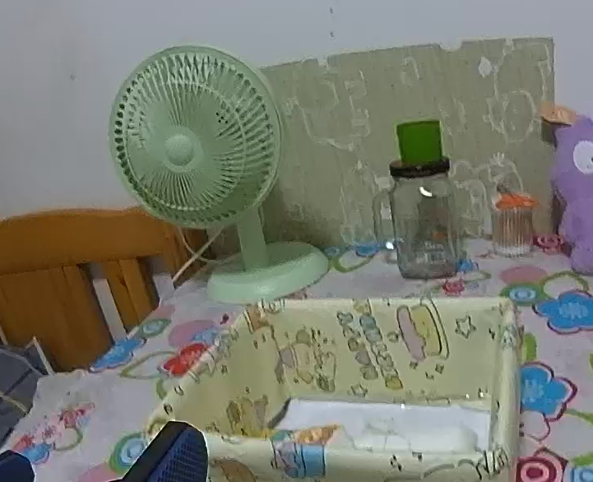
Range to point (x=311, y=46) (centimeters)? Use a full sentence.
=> Looking through the camera, point (x=311, y=46) is about 68.7 cm away.
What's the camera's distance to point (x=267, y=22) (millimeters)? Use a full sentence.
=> Point (x=267, y=22) appears at a camera distance of 694 mm.
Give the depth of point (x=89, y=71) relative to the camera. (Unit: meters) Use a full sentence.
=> Point (x=89, y=71) has a depth from the camera of 0.813 m.
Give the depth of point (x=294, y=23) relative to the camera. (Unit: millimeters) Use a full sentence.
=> Point (x=294, y=23) is at a depth of 682 mm.
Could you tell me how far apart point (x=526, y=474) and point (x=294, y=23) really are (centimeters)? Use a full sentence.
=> Going straight from point (x=526, y=474) to point (x=294, y=23) covers 63.5 cm.
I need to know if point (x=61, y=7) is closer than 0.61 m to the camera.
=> no
